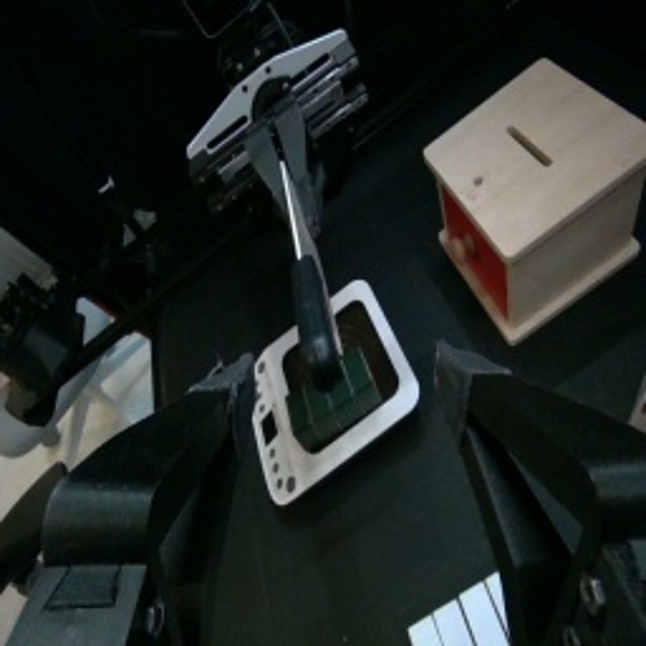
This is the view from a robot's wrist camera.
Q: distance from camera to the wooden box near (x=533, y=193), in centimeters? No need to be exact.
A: 36
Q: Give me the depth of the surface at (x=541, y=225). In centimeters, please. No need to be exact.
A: 34
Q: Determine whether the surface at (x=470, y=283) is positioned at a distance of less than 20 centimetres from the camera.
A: no
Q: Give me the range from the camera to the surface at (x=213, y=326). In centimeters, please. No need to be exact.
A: 61
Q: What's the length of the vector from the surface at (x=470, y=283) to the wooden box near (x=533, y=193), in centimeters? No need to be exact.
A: 12
